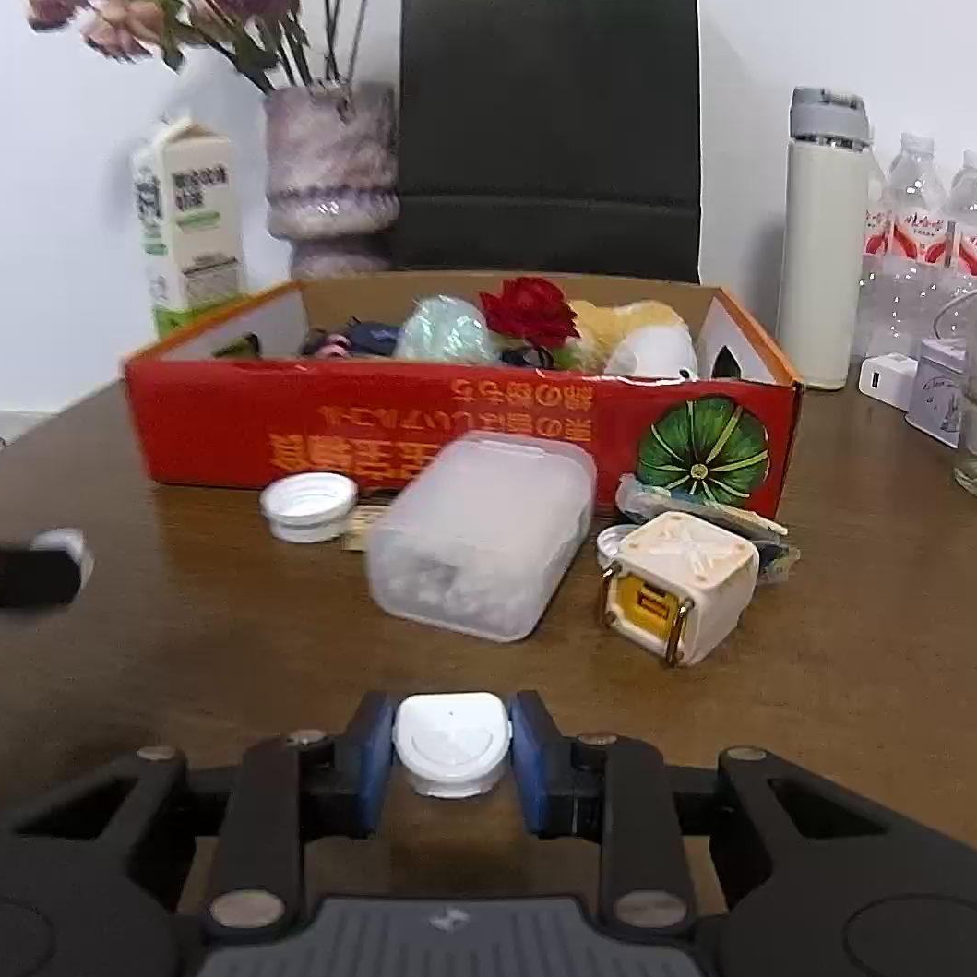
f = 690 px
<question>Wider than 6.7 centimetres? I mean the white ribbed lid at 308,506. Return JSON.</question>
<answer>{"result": false}</answer>
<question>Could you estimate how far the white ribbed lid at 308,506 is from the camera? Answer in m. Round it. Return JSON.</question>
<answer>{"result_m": 0.30}</answer>
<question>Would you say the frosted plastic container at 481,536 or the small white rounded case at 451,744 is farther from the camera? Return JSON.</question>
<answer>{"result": "frosted plastic container"}</answer>
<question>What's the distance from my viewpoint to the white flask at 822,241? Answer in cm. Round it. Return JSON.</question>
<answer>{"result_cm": 42}</answer>
